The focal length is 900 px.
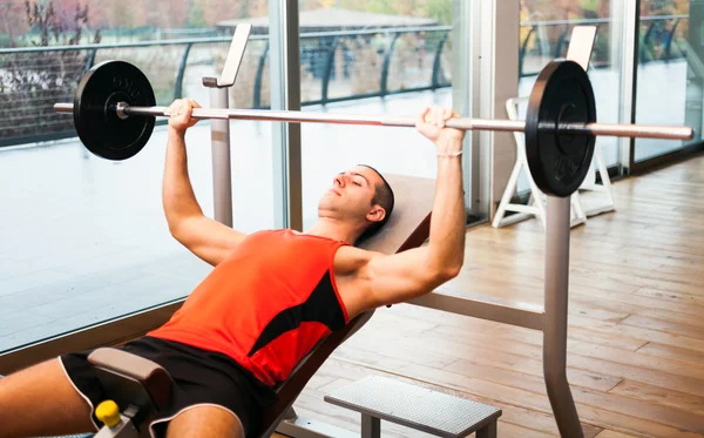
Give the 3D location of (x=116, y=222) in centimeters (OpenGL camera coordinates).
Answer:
(-81, -1, -310)

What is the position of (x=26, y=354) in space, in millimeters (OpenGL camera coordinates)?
(-1013, -420, -2814)

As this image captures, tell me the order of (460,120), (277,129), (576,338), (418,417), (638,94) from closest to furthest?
(460,120) → (418,417) → (576,338) → (277,129) → (638,94)

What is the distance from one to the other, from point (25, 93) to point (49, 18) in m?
0.25

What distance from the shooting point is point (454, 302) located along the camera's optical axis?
2271mm

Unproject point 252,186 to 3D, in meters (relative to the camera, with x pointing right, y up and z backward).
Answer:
(-0.40, 0.13, -3.62)

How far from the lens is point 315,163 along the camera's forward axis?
3.91 metres

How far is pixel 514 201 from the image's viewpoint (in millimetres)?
4977

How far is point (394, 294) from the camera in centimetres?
188

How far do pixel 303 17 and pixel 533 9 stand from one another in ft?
5.52

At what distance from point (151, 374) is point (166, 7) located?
192cm

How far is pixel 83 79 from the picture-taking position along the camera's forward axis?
7.32 feet

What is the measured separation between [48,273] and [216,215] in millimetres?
798

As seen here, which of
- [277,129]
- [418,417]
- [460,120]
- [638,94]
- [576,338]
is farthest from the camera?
[638,94]

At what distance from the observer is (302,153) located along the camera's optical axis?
12.5 feet

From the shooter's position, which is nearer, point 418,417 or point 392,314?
point 418,417

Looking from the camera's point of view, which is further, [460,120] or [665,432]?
[665,432]

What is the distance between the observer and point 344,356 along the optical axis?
2.98 meters

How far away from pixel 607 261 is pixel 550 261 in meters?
2.10

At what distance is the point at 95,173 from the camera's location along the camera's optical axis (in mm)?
3027

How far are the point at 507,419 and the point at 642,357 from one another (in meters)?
0.67

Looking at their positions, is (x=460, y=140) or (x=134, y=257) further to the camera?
(x=134, y=257)

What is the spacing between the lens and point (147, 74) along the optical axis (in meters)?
3.13
